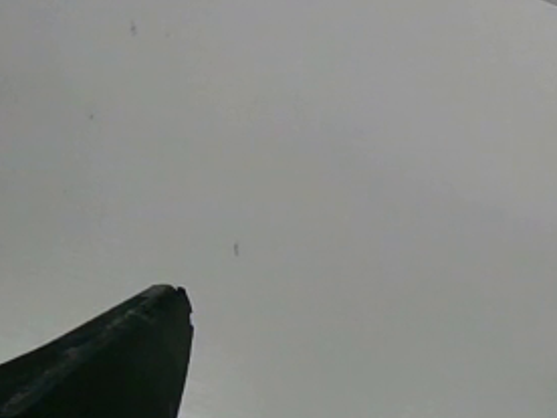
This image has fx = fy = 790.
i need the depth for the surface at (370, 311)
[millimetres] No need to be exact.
Roughly 436 mm from the viewpoint.
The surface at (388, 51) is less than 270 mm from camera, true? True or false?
false
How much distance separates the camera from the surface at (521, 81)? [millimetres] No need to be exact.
It's about 501 mm away.
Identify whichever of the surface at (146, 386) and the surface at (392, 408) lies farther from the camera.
The surface at (392, 408), by depth.
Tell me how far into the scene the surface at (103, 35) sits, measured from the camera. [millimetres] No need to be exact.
The depth is 474 mm.
